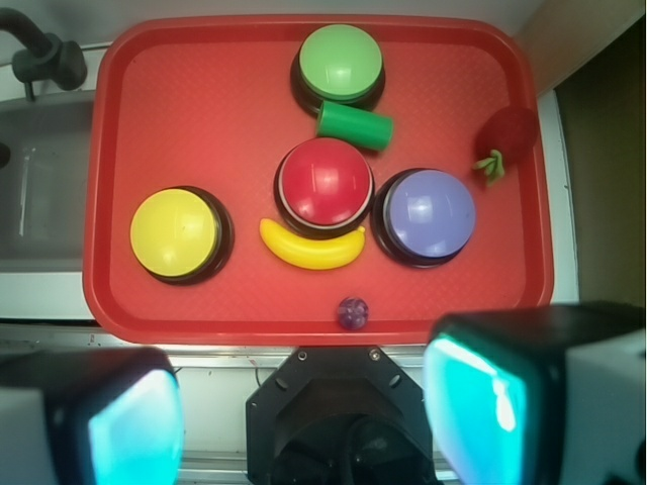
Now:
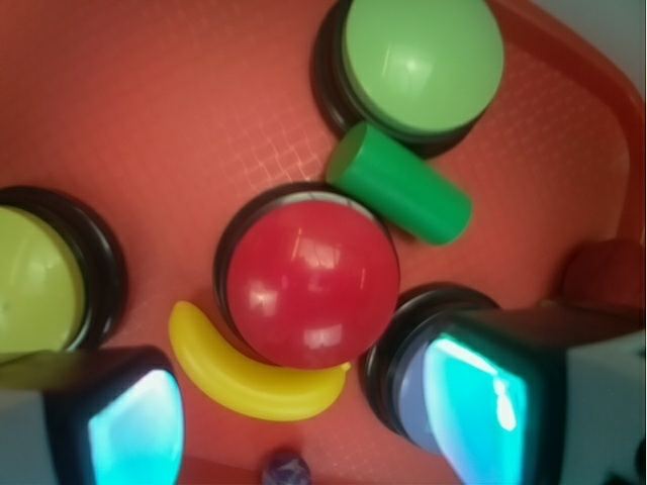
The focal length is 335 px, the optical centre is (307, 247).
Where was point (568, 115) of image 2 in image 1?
[444, 62]
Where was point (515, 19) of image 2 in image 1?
[388, 28]
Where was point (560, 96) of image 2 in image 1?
[434, 55]
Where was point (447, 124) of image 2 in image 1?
[363, 89]
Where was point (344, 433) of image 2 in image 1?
[382, 283]
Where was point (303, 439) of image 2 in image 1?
[358, 292]
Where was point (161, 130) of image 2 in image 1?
[231, 145]
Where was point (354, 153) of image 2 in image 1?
[323, 116]
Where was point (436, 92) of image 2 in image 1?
[352, 77]
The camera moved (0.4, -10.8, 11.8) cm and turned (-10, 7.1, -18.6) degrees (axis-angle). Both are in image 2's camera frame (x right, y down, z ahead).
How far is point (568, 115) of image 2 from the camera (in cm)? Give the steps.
Match in image 1: (444, 62)
Lens distortion: too large to triangulate
Depth ≈ 17.6 cm
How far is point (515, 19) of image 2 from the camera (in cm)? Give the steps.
Match in image 1: (388, 28)
Lens distortion: too large to triangulate
Depth ≈ 15.7 cm
